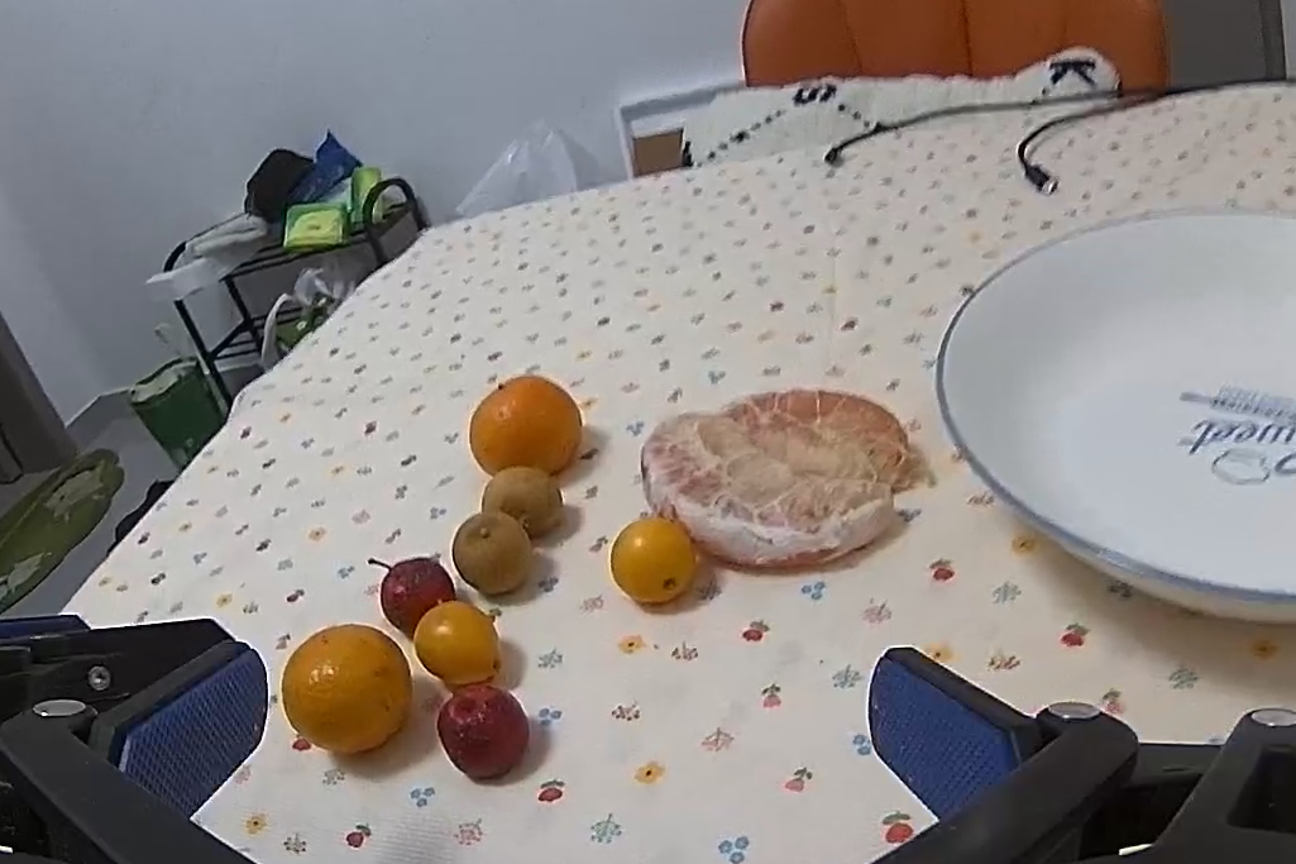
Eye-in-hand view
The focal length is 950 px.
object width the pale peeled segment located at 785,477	0.09 m
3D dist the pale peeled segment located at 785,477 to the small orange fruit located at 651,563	0.05 m
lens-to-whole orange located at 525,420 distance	0.35 m
